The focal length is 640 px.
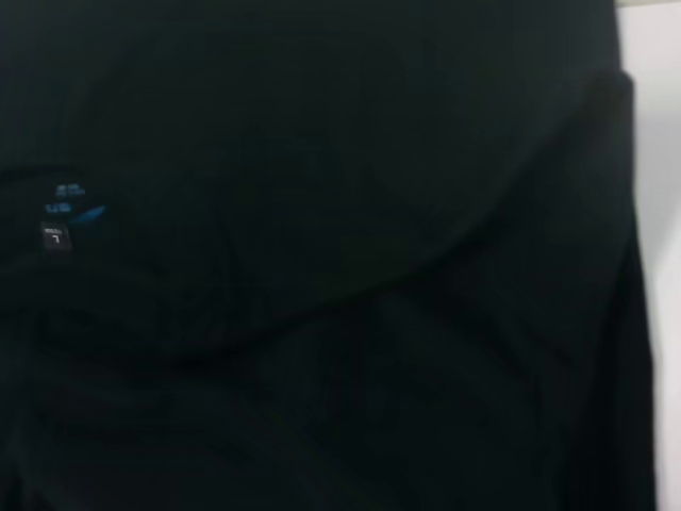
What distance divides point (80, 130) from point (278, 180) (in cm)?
13.5

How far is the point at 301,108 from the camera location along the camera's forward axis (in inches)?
12.38

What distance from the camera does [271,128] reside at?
0.32m

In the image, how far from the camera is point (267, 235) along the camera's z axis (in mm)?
289

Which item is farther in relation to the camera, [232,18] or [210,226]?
[232,18]

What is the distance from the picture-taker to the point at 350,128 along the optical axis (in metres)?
0.30

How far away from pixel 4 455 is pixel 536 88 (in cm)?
27.8

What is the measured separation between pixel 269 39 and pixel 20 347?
0.20 metres

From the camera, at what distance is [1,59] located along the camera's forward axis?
0.41 m

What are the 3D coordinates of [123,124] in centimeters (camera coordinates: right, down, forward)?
(-12.1, -7.2, 35.2)

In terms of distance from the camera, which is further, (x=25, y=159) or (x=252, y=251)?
(x=25, y=159)

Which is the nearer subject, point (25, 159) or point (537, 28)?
point (537, 28)

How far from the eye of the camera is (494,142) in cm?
27.2

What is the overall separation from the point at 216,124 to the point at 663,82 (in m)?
0.20

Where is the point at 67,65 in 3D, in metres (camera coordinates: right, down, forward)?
(-0.168, -0.115, 0.391)

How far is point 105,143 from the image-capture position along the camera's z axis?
1.145 ft

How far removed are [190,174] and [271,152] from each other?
0.143 feet

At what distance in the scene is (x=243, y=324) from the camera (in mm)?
276

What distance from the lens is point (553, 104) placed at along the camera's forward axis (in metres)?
0.27

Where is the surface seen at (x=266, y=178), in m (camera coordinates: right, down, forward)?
(-0.038, -0.037, 0.303)

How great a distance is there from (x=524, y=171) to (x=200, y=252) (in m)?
0.15
